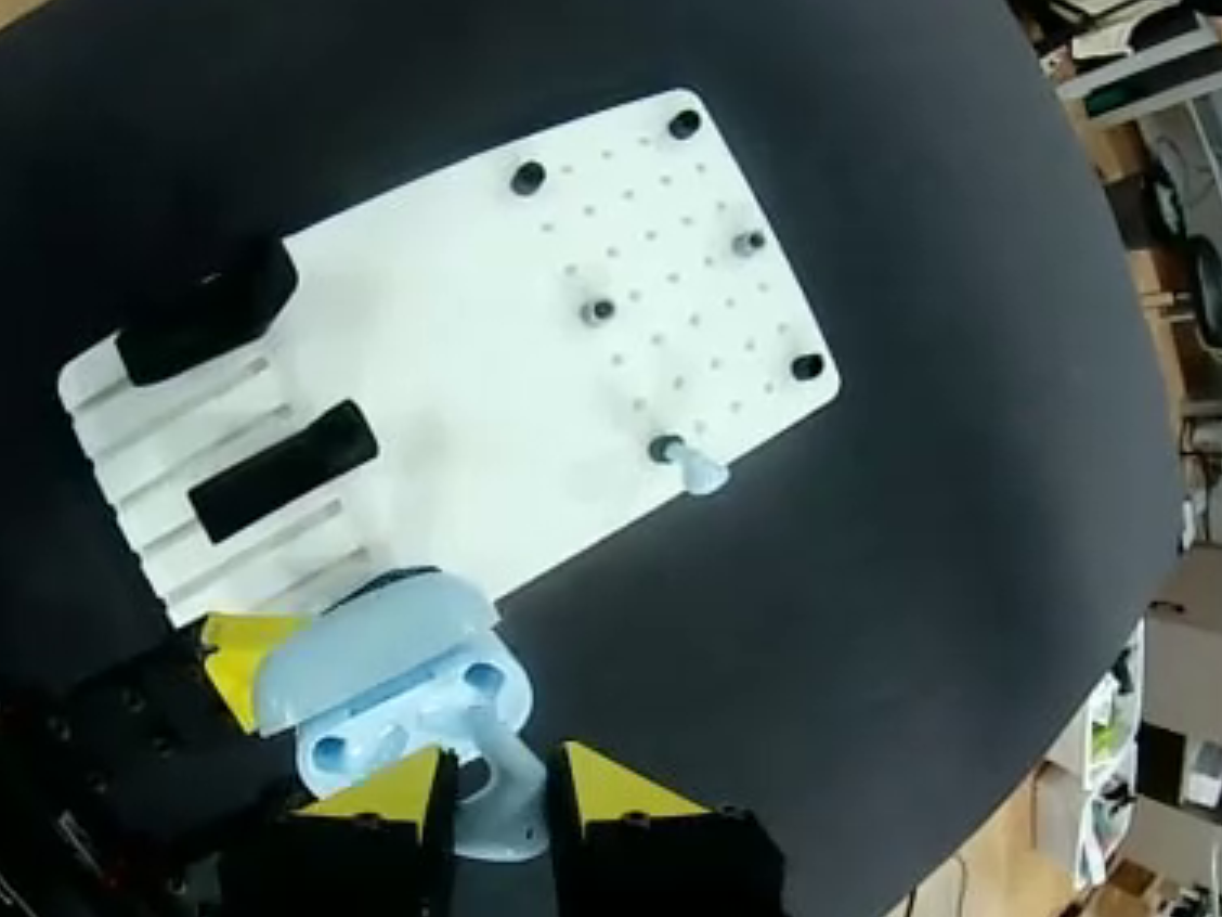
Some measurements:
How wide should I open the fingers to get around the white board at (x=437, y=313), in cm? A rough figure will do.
16
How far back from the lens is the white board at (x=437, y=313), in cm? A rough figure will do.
25
